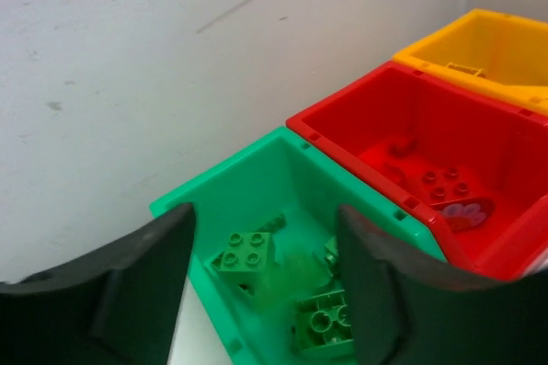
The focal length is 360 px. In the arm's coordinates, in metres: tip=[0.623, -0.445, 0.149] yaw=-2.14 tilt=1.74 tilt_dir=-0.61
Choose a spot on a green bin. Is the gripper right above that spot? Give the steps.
Green bin: at (220, 187)
Where the gripper would land: (308, 328)
Offset right in the image ~ -0.052 m
Offset up in the image ~ 0.091 m
Image right, in the arm's axes = (cos(yaw), sin(yaw)) = (cos(-2.14), sin(-2.14)) = (-0.539, -0.842)
Image up, in the arm's axes = (-sin(yaw), cos(yaw)) = (0.842, -0.539)
Move = offset right * image right + offset up * image up = -0.052 * (-0.539, -0.842) + 0.091 * (0.842, -0.539) = (0.105, -0.005) m
Target = tip + move = (0.623, -0.445) + (0.105, -0.005) = (0.728, -0.450) m
Length of the move = sqrt(0.105**2 + (-0.005)**2) = 0.105 m
Lined up (within 0.02 m)? 0.105 >= 0.02, so no
